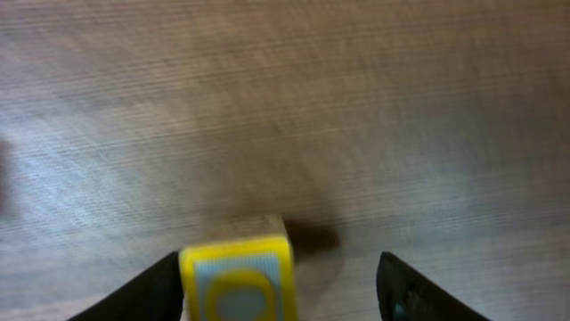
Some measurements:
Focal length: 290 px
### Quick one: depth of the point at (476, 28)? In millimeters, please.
117 millimeters

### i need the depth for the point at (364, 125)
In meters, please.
0.114 meters

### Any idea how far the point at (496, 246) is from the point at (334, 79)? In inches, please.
3.8 inches

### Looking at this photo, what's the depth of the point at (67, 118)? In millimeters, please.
104 millimeters

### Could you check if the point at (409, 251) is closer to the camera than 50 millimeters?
No

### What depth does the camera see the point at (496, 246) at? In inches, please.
4.7 inches

